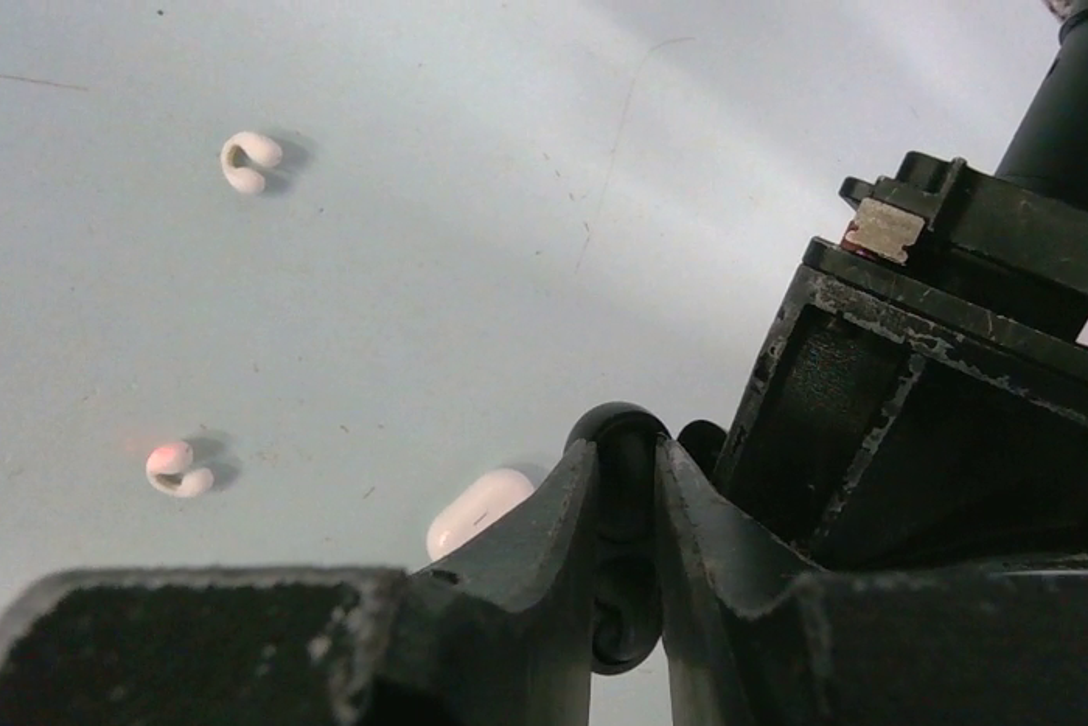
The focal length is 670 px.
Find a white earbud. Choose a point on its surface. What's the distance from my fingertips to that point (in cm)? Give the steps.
Where the fingertips would meet: at (626, 452), depth ≈ 14.9 cm
White earbud: at (251, 143), depth ≈ 30.0 cm
Forward = object depth − fingertip depth = 30.0 − 14.9 = 15.1 cm
Right of the fingertips ≈ -17.1 cm
Down from the fingertips ≈ -12.2 cm
Distance = √(forward² + right² + down²) = √(15.1² + (-17.1)² + (-12.2)²) = 25.9 cm
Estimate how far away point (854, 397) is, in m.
0.121
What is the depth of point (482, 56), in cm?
35.5
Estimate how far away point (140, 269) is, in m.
0.295
